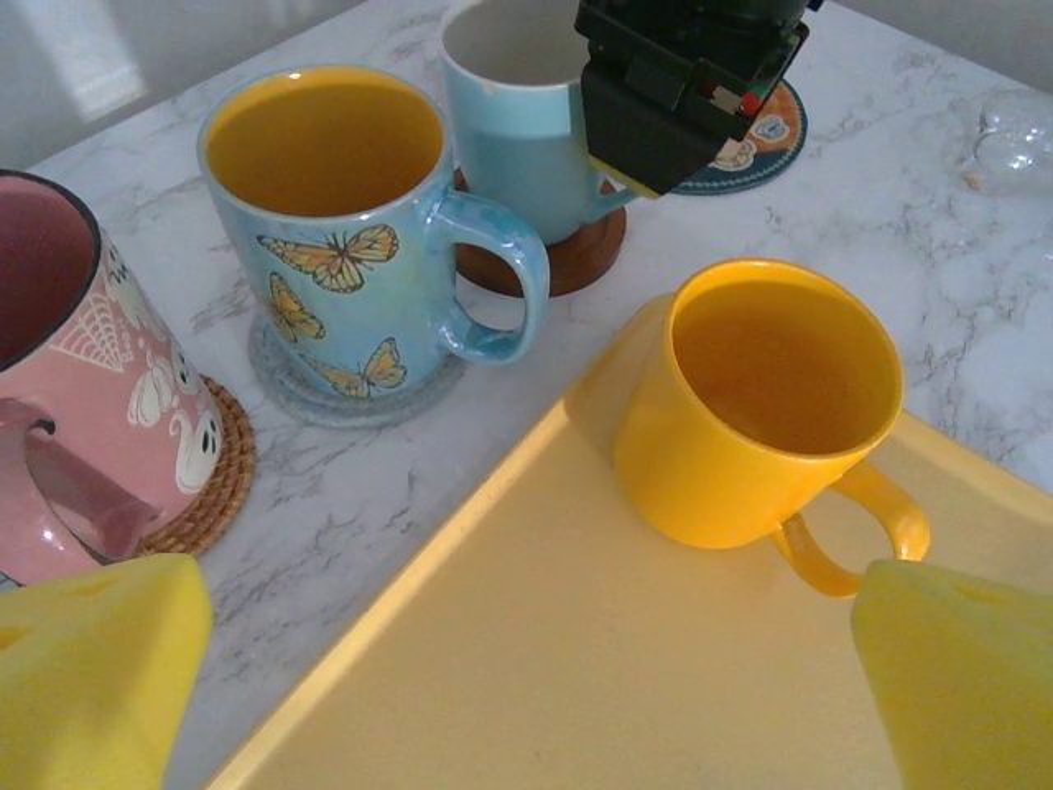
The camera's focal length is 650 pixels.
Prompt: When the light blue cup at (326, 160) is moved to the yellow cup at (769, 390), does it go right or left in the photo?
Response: right

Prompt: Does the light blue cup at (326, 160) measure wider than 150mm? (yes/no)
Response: no

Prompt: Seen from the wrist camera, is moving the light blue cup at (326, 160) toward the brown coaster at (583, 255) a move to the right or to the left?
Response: right

